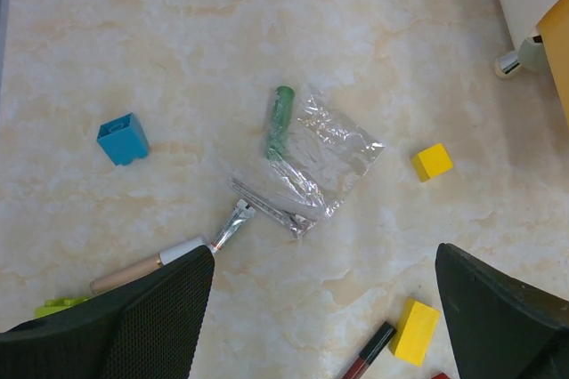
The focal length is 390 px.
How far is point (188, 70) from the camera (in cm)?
37.1
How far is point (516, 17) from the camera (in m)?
0.294
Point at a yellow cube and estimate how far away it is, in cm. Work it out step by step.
Position in the image: (418, 319)
Endpoints: (404, 358), (424, 304)
Apparent size = √((424 - 404)² + (358 - 304)²) = 58 px
Real size ≈ 4.8 cm
Depth = focal length · real size / apparent size = 390 · 4.8 / 58 = 32.3 cm
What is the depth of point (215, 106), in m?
0.367
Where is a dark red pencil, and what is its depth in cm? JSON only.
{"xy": [382, 337], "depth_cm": 33.5}
